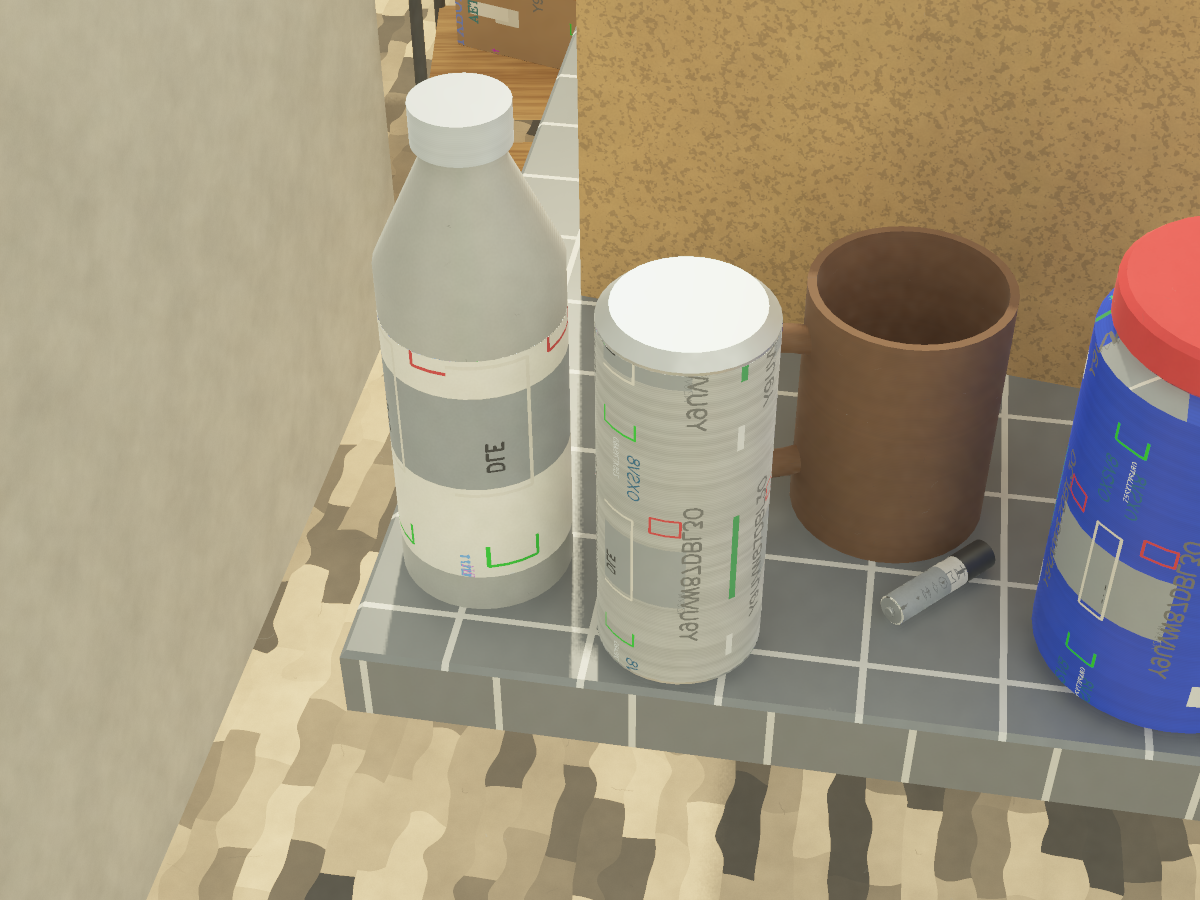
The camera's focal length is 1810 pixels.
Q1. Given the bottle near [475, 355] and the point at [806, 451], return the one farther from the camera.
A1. The point at [806, 451].

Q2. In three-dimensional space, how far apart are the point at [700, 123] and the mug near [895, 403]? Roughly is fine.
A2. 0.15 m.

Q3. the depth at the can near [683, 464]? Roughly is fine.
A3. 0.51 m.

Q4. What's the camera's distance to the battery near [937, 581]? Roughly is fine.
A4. 0.60 m.

